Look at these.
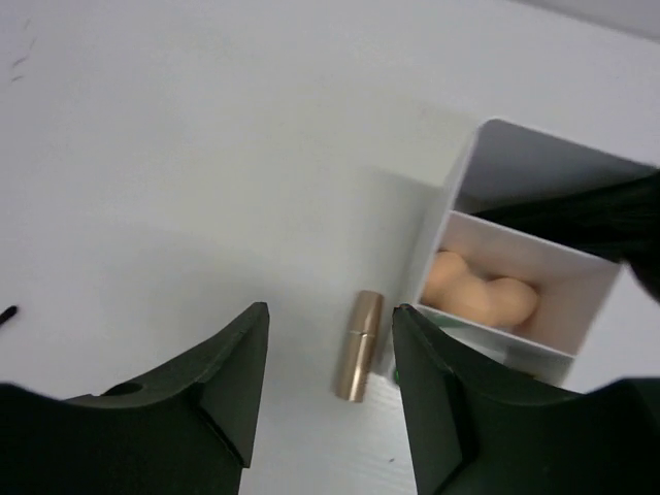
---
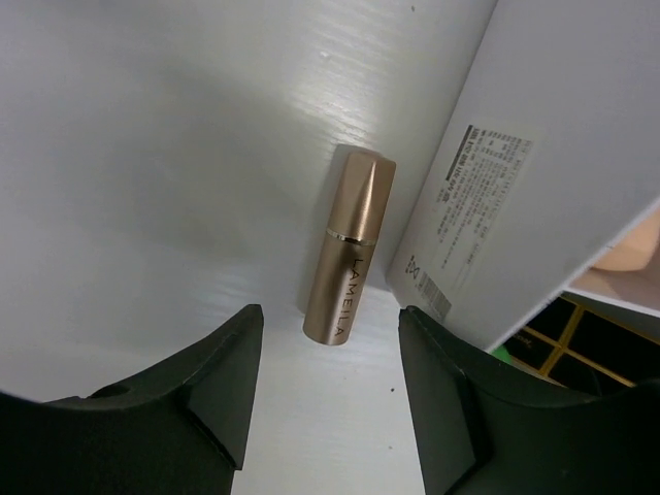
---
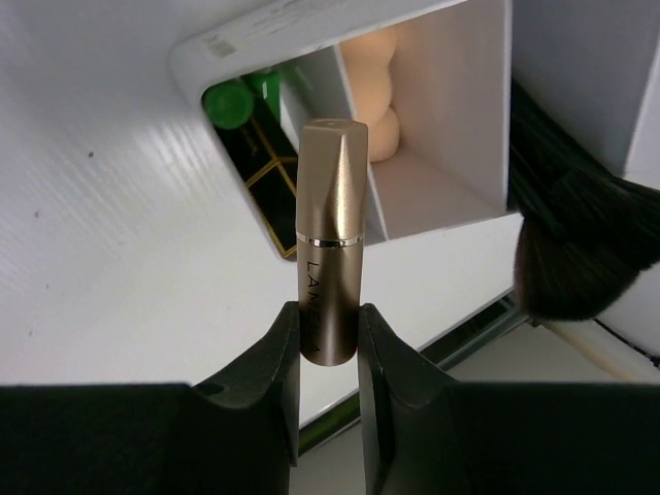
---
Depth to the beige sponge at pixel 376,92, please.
~17.1 cm.
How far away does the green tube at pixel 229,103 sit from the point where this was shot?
~14.3 cm.
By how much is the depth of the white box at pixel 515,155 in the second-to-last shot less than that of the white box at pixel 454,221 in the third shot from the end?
10.6 cm.
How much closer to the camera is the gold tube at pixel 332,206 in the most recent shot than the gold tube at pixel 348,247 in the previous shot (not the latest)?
4.3 cm.
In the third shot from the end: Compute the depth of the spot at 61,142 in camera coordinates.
~33.9 cm.
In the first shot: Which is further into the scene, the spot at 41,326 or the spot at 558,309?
The spot at 41,326.
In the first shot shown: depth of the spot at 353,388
~29.1 cm.
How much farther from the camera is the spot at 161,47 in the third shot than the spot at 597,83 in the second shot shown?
8.9 cm.
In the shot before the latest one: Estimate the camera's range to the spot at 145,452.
~5.7 cm.
